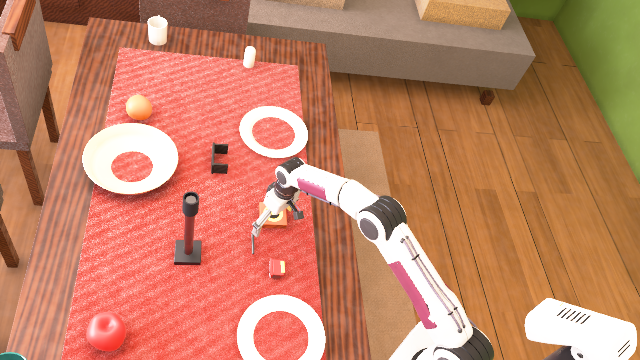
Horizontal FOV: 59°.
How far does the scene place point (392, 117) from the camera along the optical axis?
3428 mm

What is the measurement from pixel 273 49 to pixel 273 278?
110.2 cm

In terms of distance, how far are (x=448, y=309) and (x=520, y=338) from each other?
156.8 centimetres

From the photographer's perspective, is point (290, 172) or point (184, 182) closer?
point (290, 172)

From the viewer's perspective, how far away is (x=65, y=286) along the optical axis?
1606mm

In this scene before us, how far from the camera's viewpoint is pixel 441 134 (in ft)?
11.248

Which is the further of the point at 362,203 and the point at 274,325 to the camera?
the point at 274,325

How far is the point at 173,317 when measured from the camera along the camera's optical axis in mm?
1609

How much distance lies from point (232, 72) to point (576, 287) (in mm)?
2082

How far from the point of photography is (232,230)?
71.85 inches

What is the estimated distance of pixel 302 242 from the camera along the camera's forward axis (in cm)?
185.4

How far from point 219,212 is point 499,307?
160.6 centimetres

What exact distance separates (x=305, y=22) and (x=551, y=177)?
68.63 inches

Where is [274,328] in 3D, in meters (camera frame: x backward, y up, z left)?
(-1.654, -0.438, 0.134)

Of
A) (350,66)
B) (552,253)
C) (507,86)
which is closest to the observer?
(552,253)

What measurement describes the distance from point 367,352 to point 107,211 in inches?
36.18

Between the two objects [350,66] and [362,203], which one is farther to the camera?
[350,66]

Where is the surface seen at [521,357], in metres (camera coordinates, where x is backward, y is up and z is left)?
(-2.623, -0.831, -0.943)

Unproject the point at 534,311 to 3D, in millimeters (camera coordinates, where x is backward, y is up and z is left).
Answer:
(-915, -215, -350)

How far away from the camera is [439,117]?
351.9 centimetres

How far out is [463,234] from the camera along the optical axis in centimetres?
299.3

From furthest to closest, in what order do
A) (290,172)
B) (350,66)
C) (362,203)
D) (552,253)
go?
(350,66) → (552,253) → (290,172) → (362,203)

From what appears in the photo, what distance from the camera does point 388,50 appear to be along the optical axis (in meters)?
3.199
